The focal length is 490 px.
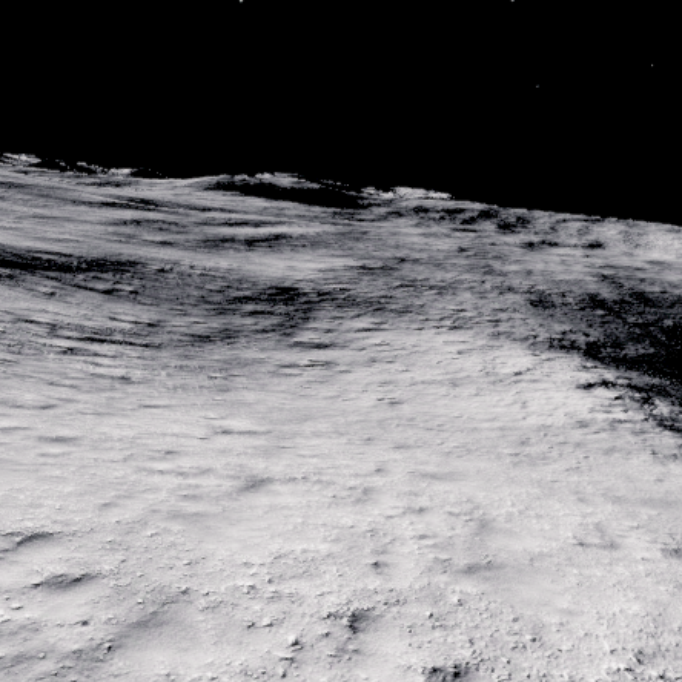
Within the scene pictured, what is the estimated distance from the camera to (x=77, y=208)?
69.9m

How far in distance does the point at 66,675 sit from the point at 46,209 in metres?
73.0

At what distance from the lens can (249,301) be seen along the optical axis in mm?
34251

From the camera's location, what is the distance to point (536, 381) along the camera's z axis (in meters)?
23.6

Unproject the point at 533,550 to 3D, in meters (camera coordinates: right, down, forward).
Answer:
(2.97, 3.28, 8.22)

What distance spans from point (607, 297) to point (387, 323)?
3235cm

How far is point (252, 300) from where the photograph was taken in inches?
1369

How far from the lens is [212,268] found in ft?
141

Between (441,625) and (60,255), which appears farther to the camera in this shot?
(60,255)

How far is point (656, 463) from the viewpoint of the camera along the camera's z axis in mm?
14255

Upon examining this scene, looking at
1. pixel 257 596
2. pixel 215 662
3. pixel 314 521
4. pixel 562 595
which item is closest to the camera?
pixel 215 662

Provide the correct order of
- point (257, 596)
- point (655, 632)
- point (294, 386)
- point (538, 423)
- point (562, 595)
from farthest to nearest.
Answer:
1. point (294, 386)
2. point (538, 423)
3. point (562, 595)
4. point (655, 632)
5. point (257, 596)

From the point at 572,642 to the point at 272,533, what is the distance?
3949 millimetres

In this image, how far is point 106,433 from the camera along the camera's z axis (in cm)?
1048

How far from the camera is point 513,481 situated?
1156cm

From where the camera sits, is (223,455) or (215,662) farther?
(223,455)

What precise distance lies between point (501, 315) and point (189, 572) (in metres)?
38.0

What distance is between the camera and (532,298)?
49835mm

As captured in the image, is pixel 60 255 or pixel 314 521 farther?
pixel 60 255

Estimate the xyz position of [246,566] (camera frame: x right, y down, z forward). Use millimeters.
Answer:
(-1264, 2915, 6395)

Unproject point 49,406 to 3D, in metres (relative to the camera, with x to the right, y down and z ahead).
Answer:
(-7.41, 1.64, 11.78)

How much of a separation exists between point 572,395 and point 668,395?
9393 millimetres

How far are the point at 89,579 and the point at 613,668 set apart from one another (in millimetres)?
5726
